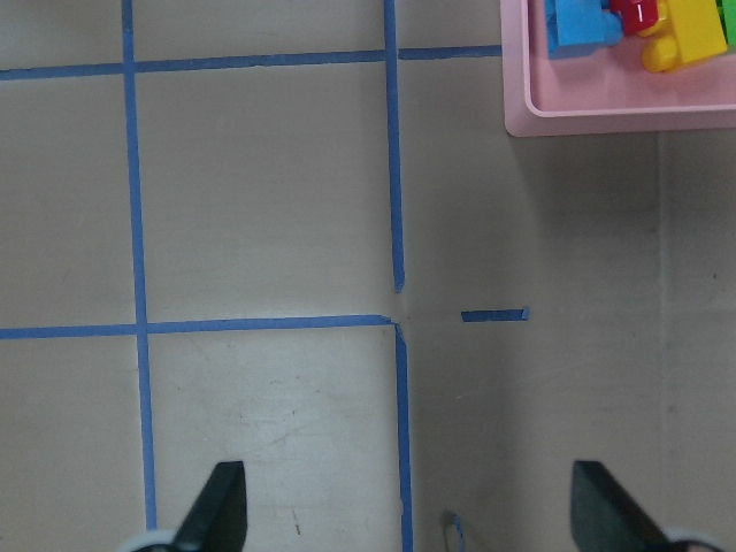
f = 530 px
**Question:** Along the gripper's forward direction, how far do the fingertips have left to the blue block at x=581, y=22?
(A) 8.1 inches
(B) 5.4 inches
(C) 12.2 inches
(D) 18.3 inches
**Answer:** C

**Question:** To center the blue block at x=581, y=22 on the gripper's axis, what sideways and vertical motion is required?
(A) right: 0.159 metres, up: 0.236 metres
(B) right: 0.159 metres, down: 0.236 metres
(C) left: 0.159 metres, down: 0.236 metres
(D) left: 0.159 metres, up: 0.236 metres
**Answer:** A

